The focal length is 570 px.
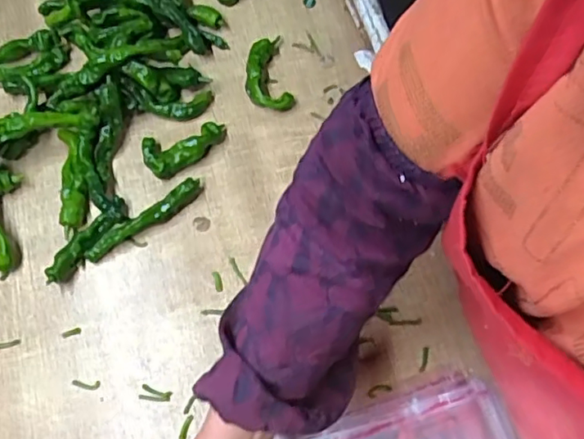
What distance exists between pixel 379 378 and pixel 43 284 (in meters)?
0.355

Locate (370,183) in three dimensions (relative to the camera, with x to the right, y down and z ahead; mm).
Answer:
(47, -21, 345)

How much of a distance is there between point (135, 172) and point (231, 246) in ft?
0.474

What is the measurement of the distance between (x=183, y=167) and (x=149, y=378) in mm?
226

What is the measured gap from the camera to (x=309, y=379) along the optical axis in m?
0.410

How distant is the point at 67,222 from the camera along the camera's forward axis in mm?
608

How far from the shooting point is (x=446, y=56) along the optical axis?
28.5 cm

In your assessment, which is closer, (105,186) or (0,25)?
(105,186)

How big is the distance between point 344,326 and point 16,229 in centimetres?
41.3

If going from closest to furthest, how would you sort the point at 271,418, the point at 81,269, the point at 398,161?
the point at 398,161
the point at 271,418
the point at 81,269

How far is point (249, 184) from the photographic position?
2.118 ft

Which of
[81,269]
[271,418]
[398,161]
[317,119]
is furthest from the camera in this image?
[317,119]

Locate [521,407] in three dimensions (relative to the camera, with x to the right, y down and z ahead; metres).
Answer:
(0.171, 0.140, 0.428)

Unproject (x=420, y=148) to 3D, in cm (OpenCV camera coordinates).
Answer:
(7.3, -4.1, 32.9)

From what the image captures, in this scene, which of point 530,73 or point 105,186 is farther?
point 105,186

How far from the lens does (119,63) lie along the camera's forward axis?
0.629 meters

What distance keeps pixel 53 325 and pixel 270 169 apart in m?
0.281

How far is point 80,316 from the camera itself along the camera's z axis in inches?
23.03

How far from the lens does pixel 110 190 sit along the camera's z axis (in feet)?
2.084

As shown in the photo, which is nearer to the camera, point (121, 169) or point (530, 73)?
point (530, 73)

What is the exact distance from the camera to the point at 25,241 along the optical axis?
24.36 inches

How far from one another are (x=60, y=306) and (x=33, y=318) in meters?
0.029

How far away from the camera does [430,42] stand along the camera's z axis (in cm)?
29.5
